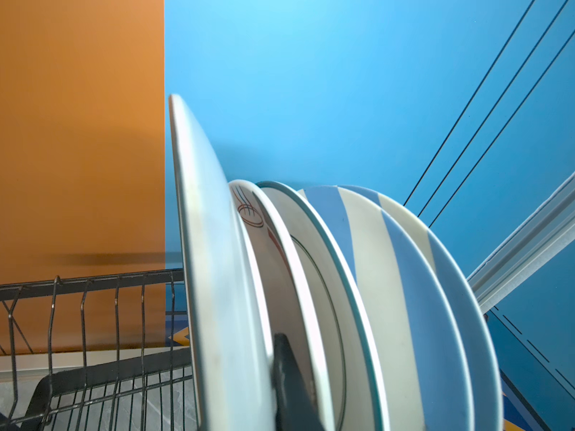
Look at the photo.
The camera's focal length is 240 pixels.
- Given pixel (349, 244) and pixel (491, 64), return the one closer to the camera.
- pixel (349, 244)
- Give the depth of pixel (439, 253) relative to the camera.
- 132 mm
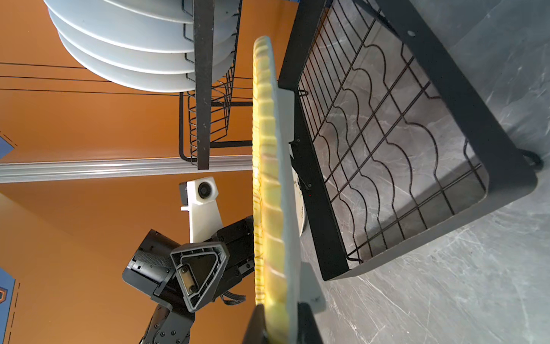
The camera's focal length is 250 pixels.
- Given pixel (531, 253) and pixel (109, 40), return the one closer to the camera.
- pixel (531, 253)
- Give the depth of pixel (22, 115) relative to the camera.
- 654 mm
